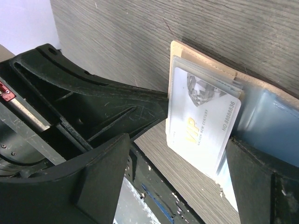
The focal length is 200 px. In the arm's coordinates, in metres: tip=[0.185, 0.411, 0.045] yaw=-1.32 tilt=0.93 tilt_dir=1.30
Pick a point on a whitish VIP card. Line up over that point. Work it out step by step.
Whitish VIP card: at (203, 122)
Going straight down, the gripper lands at: (193, 130)
Error right in the picture ≈ 0.009 m
Error up in the picture ≈ 0.011 m
Picture right, in the arm's axes = (cos(yaw), sin(yaw)) = (cos(-1.32), sin(-1.32)) = (0.248, -0.969)
Picture up, in the arm's axes = (-sin(yaw), cos(yaw)) = (0.969, 0.248)
Move = error right × picture right + error up × picture up = 0.009 × (0.248, -0.969) + 0.011 × (0.969, 0.248) = (0.013, -0.006) m
Target = tip + move = (0.185, 0.411) + (0.013, -0.006) = (0.198, 0.405) m
Distance to move = √(0.013² + (-0.006)²) = 0.014 m
Lined up to begin with (within 0.02 m)? 0.014 < 0.02, so yes
